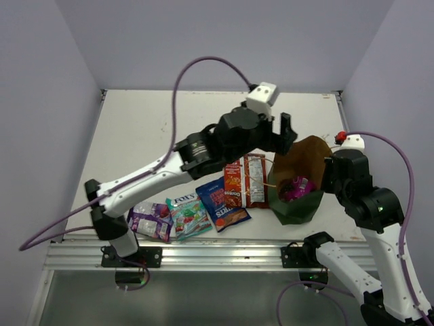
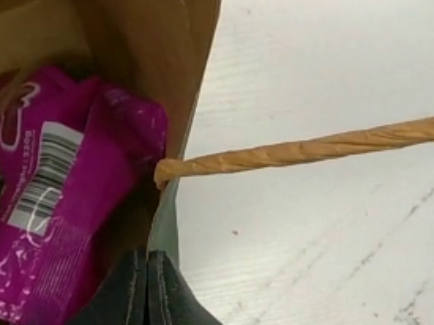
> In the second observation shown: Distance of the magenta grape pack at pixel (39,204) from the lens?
24.5 cm
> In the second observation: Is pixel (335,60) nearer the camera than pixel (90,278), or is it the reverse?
pixel (90,278)
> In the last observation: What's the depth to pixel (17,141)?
26.0 cm
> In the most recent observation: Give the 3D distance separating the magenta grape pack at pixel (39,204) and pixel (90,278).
3.6 cm
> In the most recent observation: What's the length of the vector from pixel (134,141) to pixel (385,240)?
22.7 cm
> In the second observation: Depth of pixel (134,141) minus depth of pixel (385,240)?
-15.9 cm
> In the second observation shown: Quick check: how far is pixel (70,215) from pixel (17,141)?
4.3 cm
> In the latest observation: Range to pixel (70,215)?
24.5 cm
